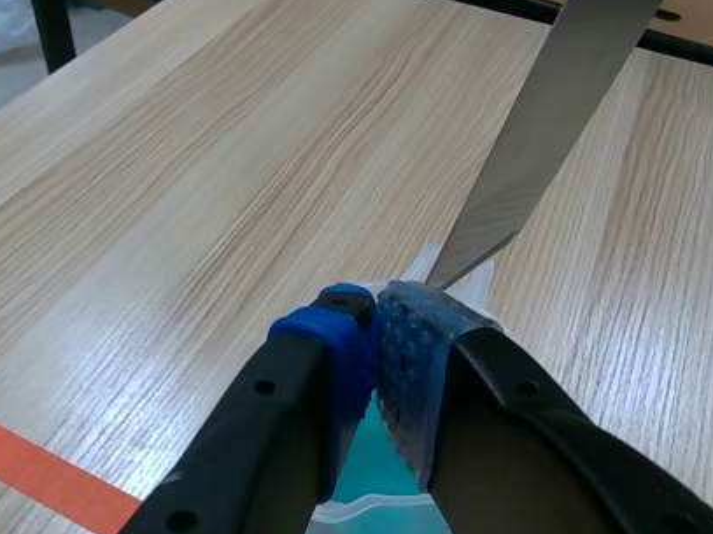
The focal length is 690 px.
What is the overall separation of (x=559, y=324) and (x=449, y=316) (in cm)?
28.3

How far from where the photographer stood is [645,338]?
370mm

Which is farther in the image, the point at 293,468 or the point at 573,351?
the point at 573,351

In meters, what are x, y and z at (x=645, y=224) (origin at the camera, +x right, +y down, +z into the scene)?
(0.179, -0.026, 0.437)

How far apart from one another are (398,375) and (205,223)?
31.0cm

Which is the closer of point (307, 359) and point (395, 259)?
point (307, 359)

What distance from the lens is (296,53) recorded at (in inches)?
21.86

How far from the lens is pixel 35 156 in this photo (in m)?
0.435

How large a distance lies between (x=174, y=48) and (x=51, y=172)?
0.173m

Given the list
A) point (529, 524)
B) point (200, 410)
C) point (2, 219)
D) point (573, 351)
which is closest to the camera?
point (529, 524)

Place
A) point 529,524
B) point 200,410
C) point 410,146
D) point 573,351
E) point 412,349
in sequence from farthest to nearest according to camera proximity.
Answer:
1. point 410,146
2. point 573,351
3. point 200,410
4. point 412,349
5. point 529,524

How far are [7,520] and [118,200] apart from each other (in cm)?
20.2

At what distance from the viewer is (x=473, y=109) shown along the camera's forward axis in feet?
1.692

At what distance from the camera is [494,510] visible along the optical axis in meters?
0.089

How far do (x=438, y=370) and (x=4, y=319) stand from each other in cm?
30.8

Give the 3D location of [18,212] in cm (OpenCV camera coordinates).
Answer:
(-20.0, -3.2, 39.6)

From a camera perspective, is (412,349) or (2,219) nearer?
(412,349)

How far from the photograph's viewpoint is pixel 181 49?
54.3 centimetres

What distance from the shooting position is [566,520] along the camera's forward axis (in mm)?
75

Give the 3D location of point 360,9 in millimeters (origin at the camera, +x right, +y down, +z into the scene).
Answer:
(2, -229, 619)

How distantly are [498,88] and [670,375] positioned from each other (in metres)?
0.272

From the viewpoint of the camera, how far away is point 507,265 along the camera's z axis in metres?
0.400

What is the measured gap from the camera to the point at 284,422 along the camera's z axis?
0.271 ft
